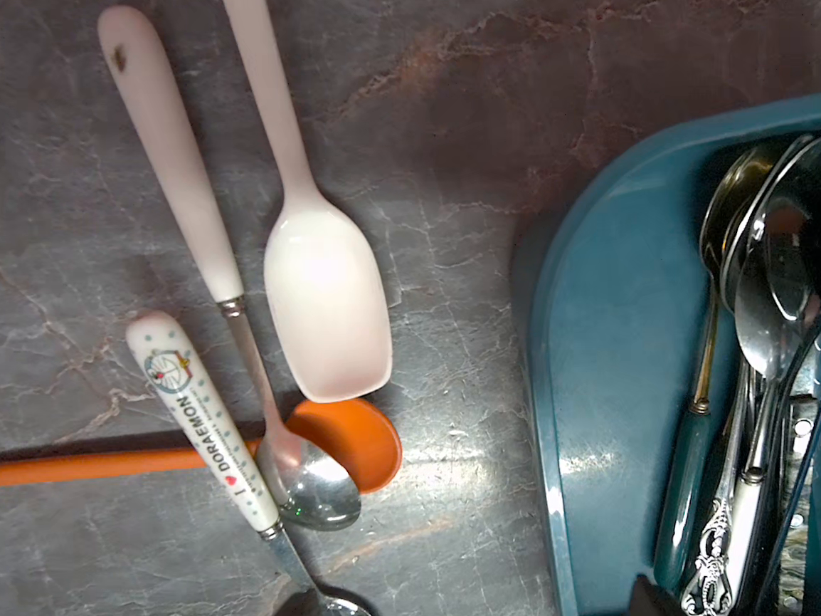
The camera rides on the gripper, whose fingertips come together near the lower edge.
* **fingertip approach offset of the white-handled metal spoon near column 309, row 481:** 74mm
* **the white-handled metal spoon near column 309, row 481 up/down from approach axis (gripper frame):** down: 36mm
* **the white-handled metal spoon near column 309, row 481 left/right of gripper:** left
